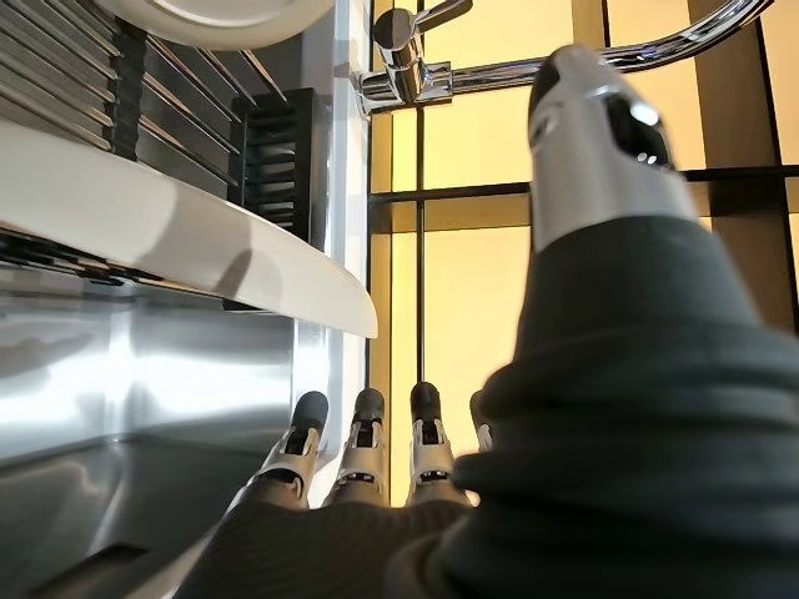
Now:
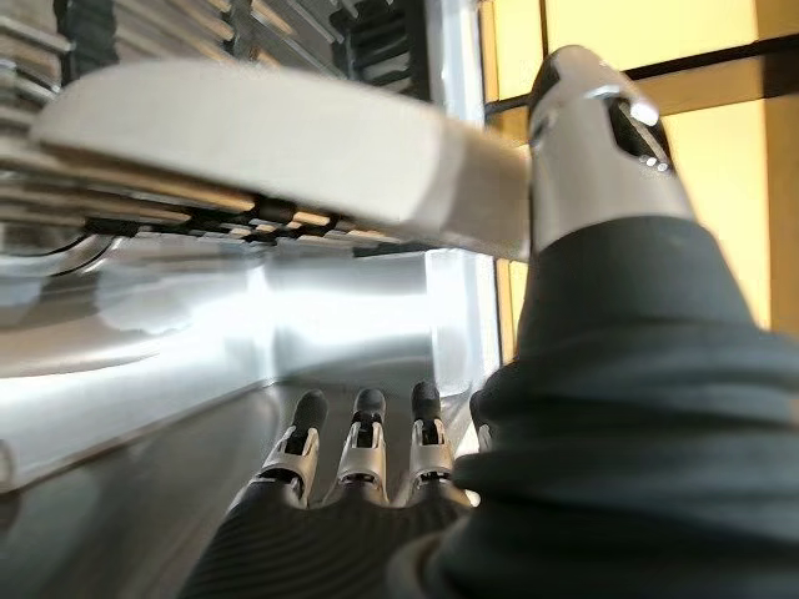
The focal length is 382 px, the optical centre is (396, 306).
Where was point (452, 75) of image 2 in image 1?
[336, 166]
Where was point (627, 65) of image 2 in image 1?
[481, 181]
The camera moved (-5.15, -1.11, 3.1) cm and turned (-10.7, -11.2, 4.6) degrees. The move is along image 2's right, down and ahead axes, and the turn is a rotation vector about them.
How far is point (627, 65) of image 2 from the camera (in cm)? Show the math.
In image 1: (481, 181)
Lens distortion: small
Corrected for the turn = (481, 181) rotated by (10.7, 11.2, -4.6) degrees = (561, 73)
Parallax in x = 561 - 627 = -66 px
Pixels from centre = 561 - 396 = 165 px
Depth = (focal length * move right - pixels from centre * move ahead) / parallax = (382 * (-5.15) - 165 * 3.1) / (-66) = (-1967.3 - 511.5) / (-66) = -2478.8 / (-66) = 37.6 cm
